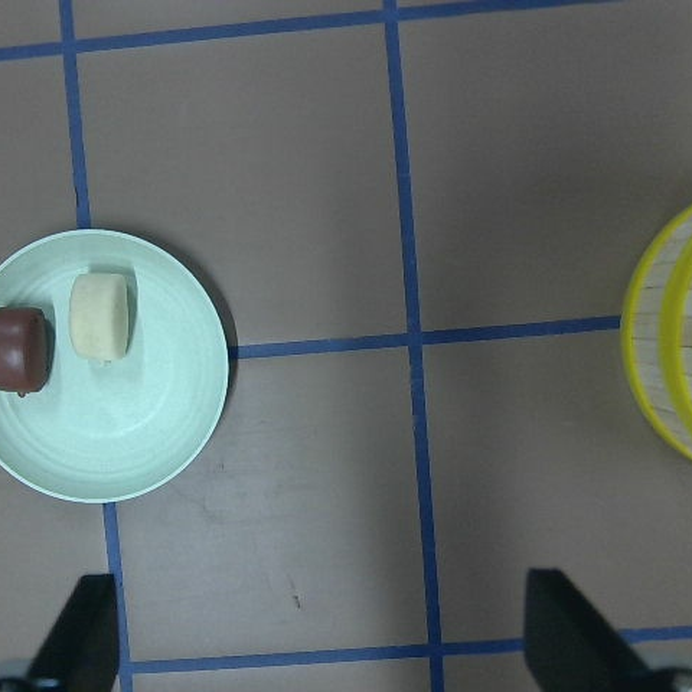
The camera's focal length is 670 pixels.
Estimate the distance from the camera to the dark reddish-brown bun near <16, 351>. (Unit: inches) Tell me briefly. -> Roughly 18.7 inches from the viewpoint.
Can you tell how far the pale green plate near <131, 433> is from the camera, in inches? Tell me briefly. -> It's roughly 20.1 inches from the lens.
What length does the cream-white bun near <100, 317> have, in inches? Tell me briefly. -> It comes to about 2.5 inches.
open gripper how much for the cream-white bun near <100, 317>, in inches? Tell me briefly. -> It measures about 1.7 inches.
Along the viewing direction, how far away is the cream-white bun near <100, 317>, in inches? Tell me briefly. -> 18.4 inches, roughly.
